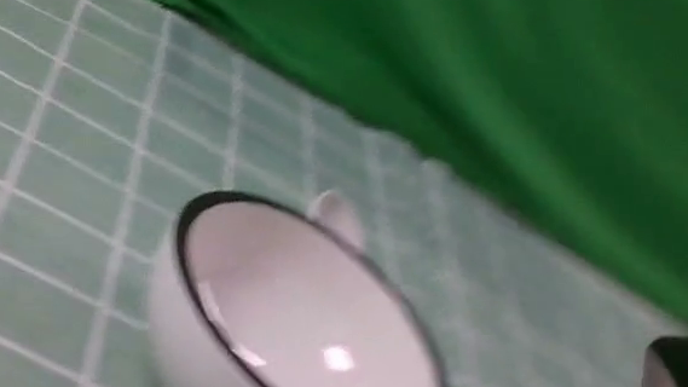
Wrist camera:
The range from the camera to the spot at pixel 397,94 is 680 millimetres.
Measured point to point, the spot at pixel 397,94 and the spot at pixel 370,236 are 147 millimetres apart.
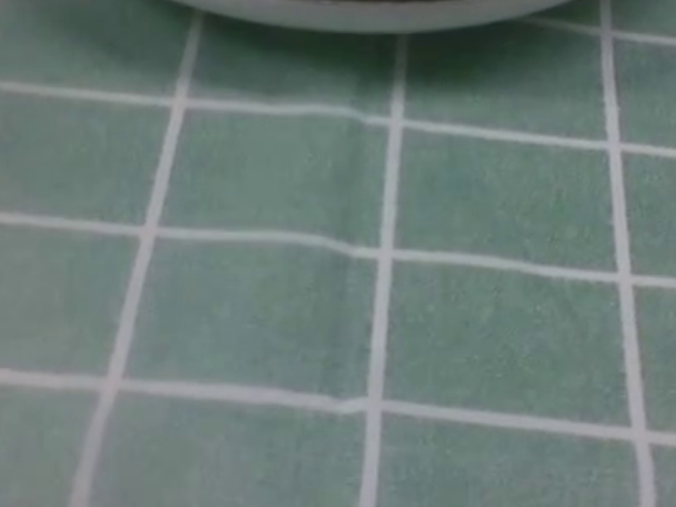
The range from the camera to the spot at pixel 307,179 is 314 millimetres.
Measured point to point, the spot at pixel 255,504 and the spot at pixel 497,72 are 127 millimetres apart.
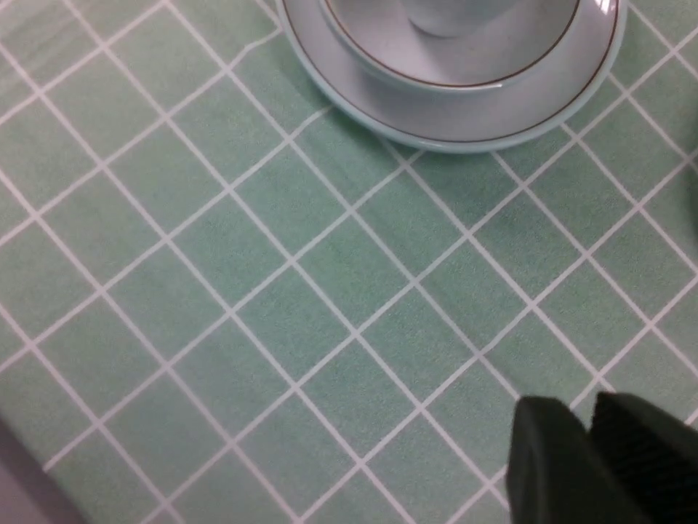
The range from the camera to the spot at pixel 334,320 is 323 millimetres.
Measured point to point, the spot at pixel 334,320 and the spot at pixel 139,207 are 110 millimetres apart.
